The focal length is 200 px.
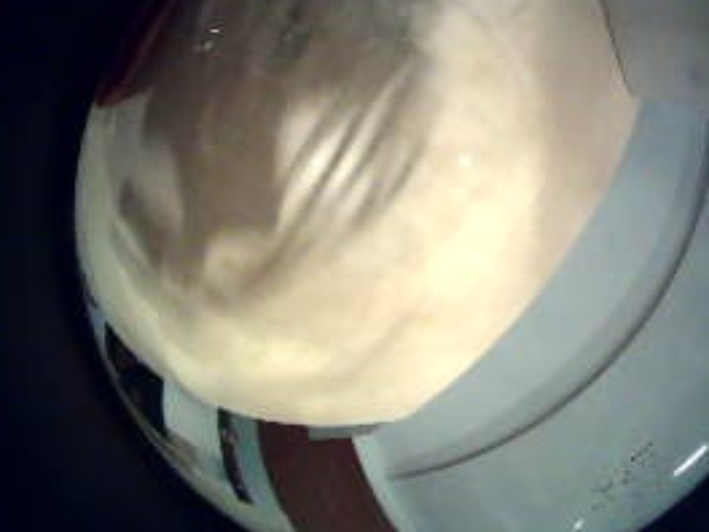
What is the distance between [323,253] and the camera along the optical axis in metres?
0.097

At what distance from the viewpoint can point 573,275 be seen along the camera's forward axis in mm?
357

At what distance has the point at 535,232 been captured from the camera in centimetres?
10.3

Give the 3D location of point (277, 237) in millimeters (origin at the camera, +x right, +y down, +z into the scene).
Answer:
(-34, -11, 91)

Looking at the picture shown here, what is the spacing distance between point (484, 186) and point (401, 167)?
0.153 ft

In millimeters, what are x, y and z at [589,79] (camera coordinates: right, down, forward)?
(140, -117, 27)

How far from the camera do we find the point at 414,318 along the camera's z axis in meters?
0.136

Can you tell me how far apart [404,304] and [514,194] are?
95 mm

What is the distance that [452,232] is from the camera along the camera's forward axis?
0.096 metres

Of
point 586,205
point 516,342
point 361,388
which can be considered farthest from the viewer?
point 516,342

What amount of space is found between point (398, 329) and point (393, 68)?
147 mm

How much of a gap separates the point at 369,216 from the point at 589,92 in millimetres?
172

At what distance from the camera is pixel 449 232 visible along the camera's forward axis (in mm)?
96

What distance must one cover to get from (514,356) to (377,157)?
0.749 meters

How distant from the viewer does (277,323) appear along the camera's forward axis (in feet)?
0.409

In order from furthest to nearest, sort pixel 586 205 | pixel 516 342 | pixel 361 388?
pixel 516 342, pixel 361 388, pixel 586 205

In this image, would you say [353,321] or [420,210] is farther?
[353,321]

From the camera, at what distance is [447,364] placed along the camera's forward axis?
200 mm

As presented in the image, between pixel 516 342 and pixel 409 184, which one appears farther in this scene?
pixel 516 342

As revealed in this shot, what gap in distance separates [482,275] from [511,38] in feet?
0.471

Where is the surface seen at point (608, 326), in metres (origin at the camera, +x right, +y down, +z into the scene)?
(0.609, 0.229, 0.249)

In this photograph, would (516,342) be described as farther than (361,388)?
Yes

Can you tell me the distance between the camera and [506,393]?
51.4 cm
